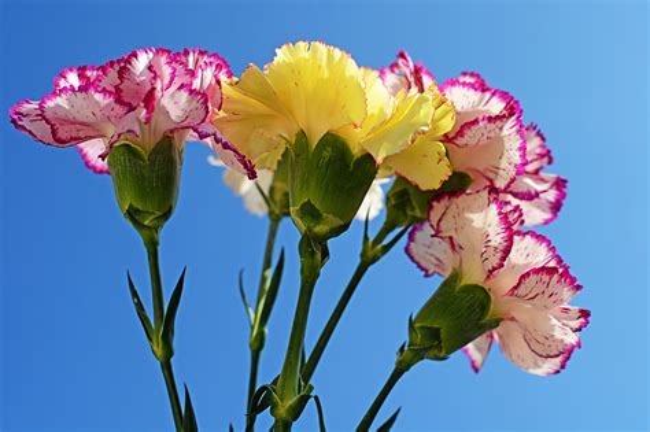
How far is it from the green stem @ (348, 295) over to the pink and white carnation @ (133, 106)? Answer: ~72 millimeters
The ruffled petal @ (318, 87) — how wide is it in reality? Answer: About 25 millimeters.
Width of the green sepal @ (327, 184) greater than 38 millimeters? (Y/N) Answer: N
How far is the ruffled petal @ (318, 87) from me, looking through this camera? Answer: Around 307 millimeters.
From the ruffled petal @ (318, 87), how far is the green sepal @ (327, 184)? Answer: roughly 22 millimeters
